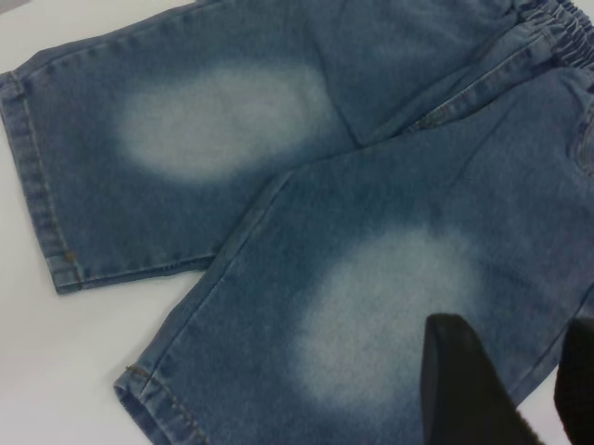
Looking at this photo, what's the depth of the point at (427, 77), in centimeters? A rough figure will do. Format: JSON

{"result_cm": 50}

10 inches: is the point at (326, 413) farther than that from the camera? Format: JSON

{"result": true}

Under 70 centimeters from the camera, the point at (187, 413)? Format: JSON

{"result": true}

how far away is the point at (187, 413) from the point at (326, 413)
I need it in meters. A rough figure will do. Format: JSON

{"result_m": 0.09}

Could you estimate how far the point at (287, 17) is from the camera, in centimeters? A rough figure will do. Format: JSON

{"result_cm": 52}

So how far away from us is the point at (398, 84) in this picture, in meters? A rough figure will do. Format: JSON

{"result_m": 0.50}

